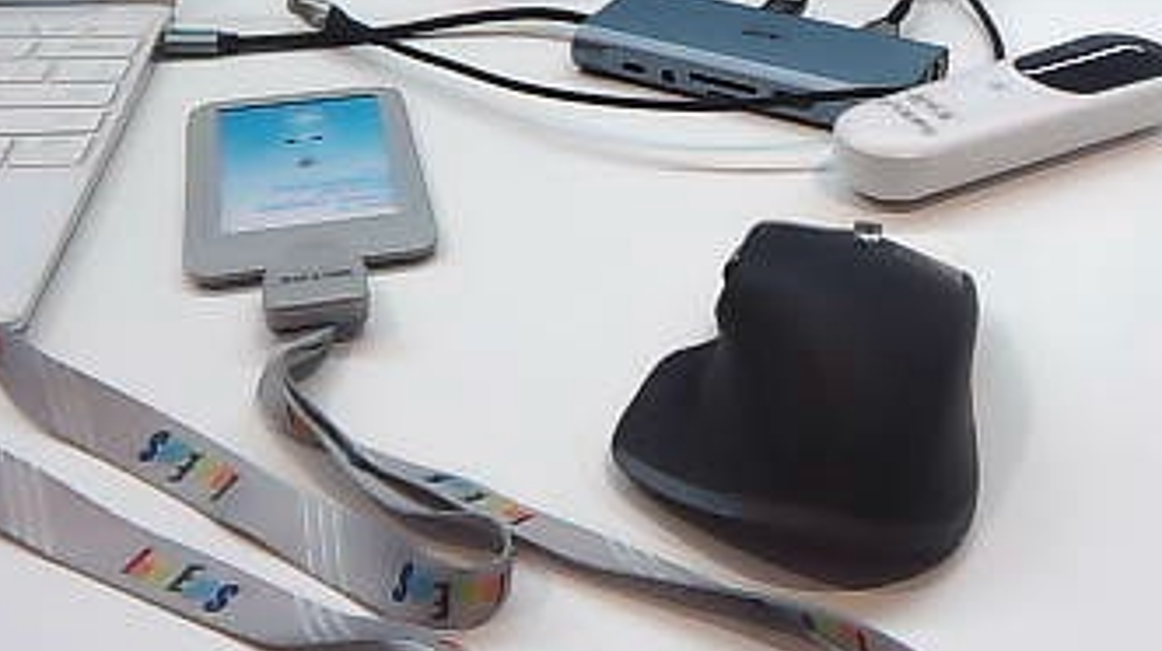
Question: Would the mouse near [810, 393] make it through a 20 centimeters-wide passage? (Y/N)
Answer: Y.

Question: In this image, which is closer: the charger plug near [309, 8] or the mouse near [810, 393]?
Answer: The closer one is the mouse.

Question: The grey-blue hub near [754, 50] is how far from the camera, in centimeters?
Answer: That's 53.7 centimeters.

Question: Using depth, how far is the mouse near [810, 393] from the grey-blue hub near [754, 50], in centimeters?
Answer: Best guess: 21.1 centimeters.

